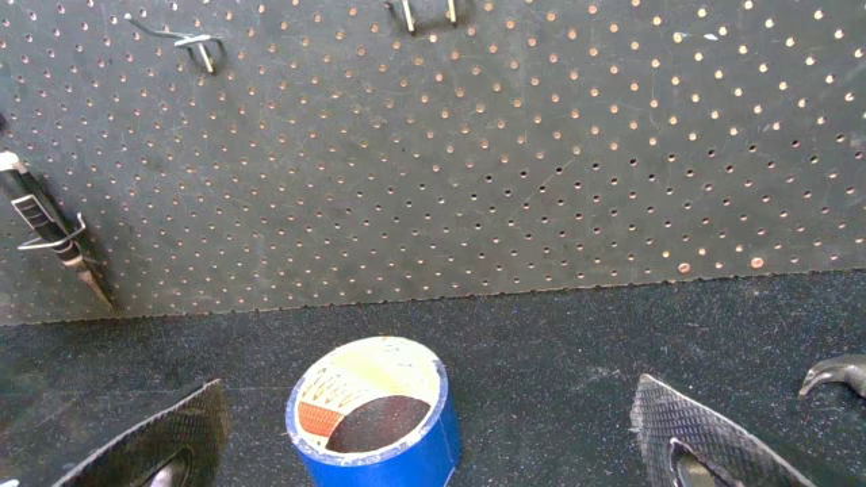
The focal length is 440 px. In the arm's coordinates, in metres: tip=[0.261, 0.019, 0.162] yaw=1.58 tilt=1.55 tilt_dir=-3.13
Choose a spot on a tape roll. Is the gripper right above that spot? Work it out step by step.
Tape roll: pixel (372, 418)
Spot straight below the gripper: below the image
Error right in the image ≈ -0.067 m
Error up in the image ≈ 0.122 m
Image right, in the arm's axes = (cos(yaw), sin(yaw)) = (cos(1.58), sin(1.58)) = (-0.009, 1.000)
Image up, in the arm's axes = (-sin(yaw), cos(yaw)) = (-1.000, -0.009)
Move = error right × image right + error up × image up = -0.067 × (-0.009, 1.000) + 0.122 × (-1.000, -0.009) = (-0.121, -0.068) m
Target = tip + move = (0.261, 0.019) + (-0.121, -0.068) = (0.140, -0.049) m
Distance to move = √((-0.121)² + (-0.068)²) = 0.139 m
Lined up (within 0.02 m)? 0.139 ≥ 0.02, so no
